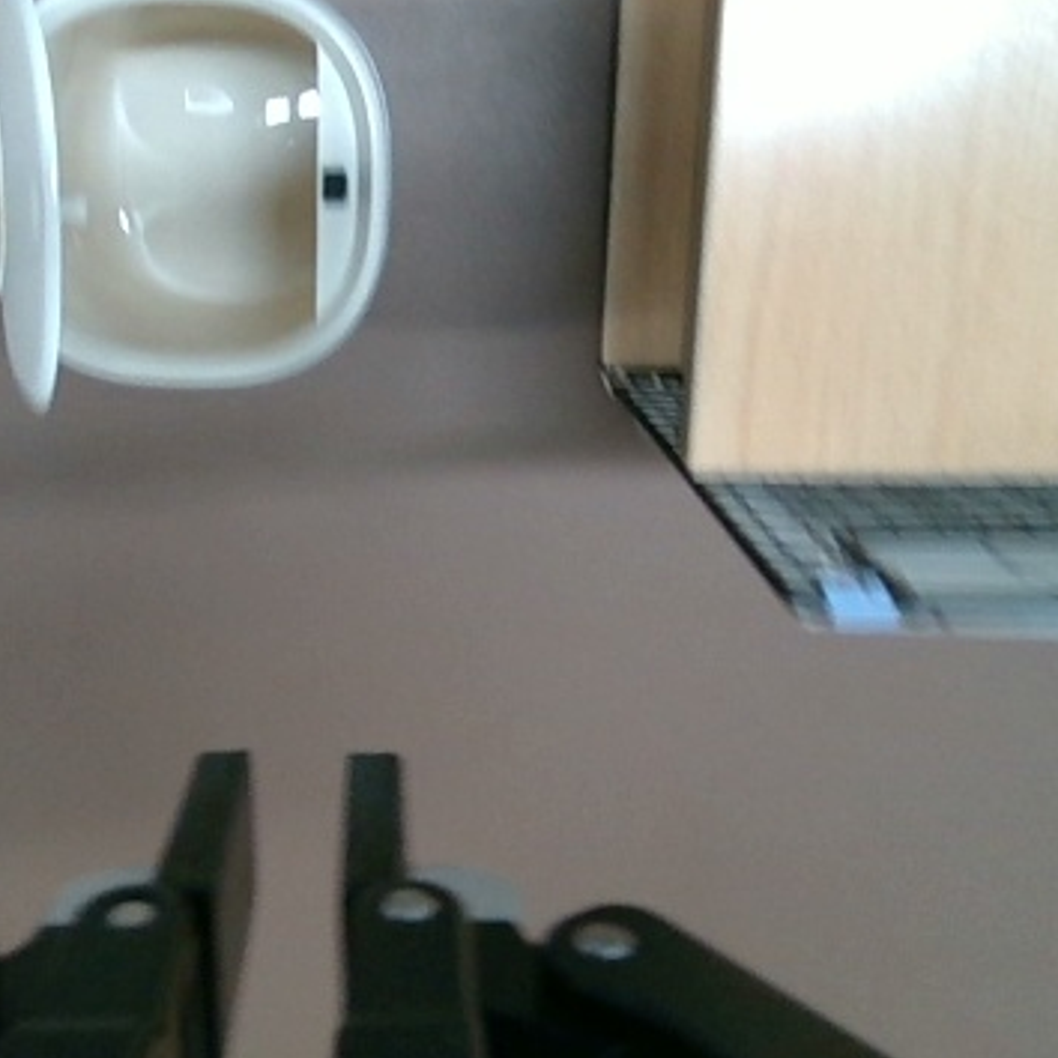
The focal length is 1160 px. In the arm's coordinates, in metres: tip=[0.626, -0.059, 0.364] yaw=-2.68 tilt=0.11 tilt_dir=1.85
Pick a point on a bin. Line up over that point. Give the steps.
Bin: pixel (186, 177)
Spot straight below the gripper: (379, 313)
Gap right in the picture ≈ -0.081 m
Gap up in the picture ≈ 0.062 m
Picture right, in the arm's axes = (cos(yaw), sin(yaw)) = (cos(-2.68), sin(-2.68)) = (-0.895, -0.445)
Picture up, in the arm's axes = (-sin(yaw), cos(yaw)) = (0.445, -0.895)
Move = gap right · picture right + gap up · picture up = -0.081 · (-0.895, -0.445) + 0.062 · (0.445, -0.895) = (0.100, -0.019) m
Target = tip + move = (0.626, -0.059) + (0.100, -0.019) = (0.726, -0.078) m
Distance to move = √(0.100² + (-0.019)²) = 0.102 m
Lined up before moving (within 0.02 m)? 0.102 ≥ 0.02, so no
